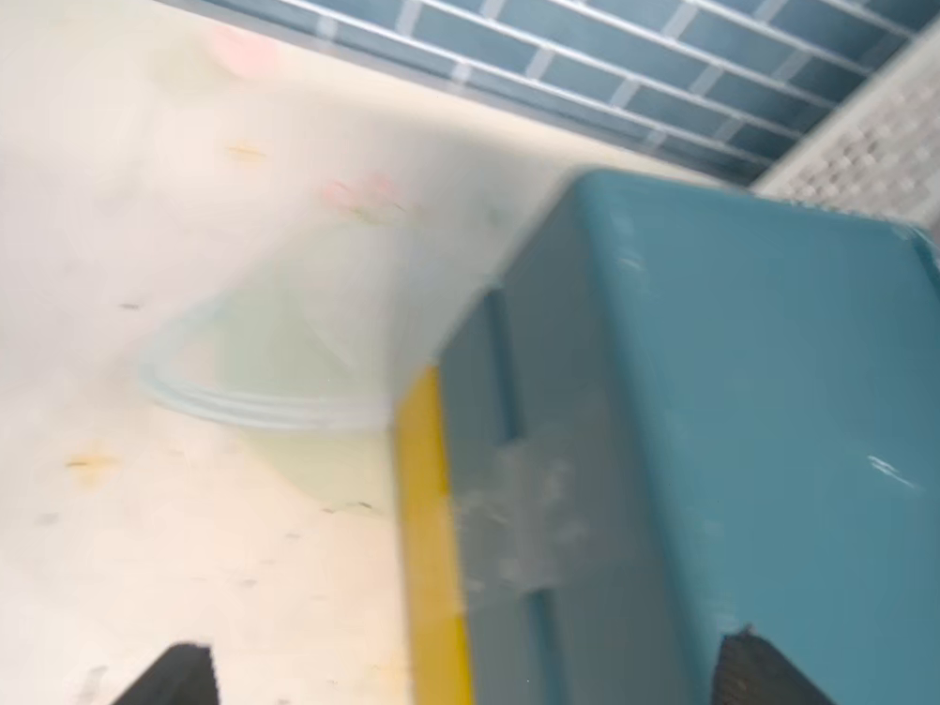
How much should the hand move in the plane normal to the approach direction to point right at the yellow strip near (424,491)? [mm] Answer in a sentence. The alignment correction needed for the yellow strip near (424,491) in the gripper's frame is 22 millimeters left and 153 millimeters down.
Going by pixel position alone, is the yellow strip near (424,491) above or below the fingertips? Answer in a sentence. In the picture, the yellow strip near (424,491) is above the fingertips.
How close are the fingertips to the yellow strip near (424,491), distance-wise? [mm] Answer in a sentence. Measured at the fingertips, my distance to the yellow strip near (424,491) is 243 millimeters.
